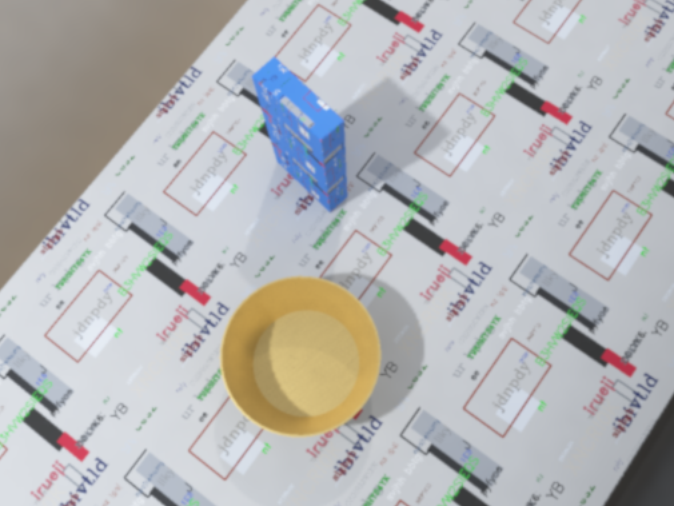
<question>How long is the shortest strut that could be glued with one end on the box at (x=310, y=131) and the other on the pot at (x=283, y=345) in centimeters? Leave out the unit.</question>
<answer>10.1</answer>
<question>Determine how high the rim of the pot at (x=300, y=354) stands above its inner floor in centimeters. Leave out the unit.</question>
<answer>8.0</answer>
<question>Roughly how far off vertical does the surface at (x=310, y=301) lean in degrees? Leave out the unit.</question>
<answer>17</answer>
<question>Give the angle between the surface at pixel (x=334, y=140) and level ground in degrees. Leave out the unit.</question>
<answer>90</answer>
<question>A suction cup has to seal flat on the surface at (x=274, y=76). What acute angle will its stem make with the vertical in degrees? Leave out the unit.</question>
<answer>0</answer>
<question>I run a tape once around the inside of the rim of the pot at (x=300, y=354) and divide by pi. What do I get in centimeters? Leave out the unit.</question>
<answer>16.1</answer>
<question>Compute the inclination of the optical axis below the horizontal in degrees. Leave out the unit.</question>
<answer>74</answer>
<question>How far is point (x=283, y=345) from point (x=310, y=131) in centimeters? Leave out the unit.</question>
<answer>26.2</answer>
